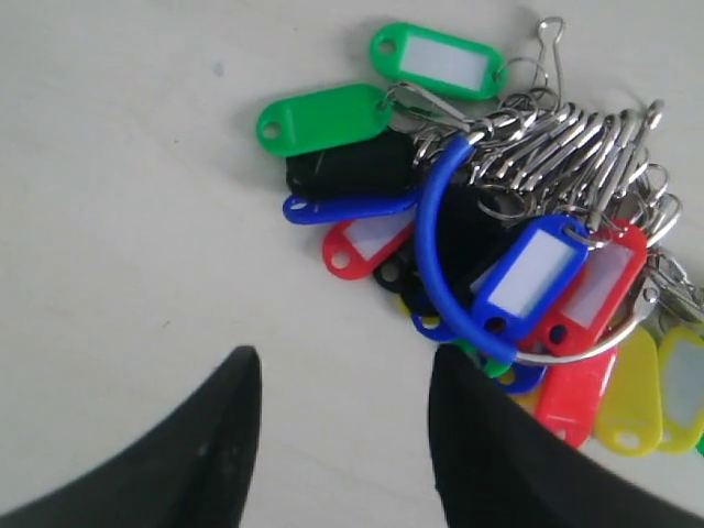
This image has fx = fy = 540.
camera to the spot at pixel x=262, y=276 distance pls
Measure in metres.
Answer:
0.197
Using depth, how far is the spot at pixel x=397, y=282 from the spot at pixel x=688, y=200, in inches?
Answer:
4.1
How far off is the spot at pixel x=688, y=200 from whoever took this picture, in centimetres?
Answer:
19.1
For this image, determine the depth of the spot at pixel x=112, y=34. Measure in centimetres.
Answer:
19.5
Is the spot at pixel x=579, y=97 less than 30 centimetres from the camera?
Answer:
yes
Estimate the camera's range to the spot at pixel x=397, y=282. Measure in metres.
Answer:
0.192
